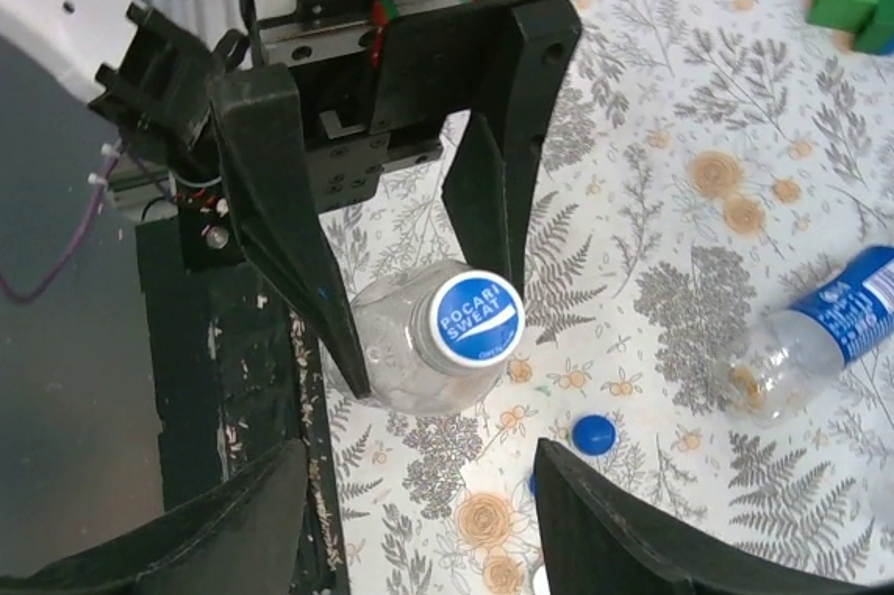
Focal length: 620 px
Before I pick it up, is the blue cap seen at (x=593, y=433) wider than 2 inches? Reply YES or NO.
NO

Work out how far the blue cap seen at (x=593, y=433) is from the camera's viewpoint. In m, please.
0.451 meters

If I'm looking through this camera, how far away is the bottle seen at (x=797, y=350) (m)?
0.408 meters

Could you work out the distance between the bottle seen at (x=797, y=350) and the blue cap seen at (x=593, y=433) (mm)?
146 millimeters

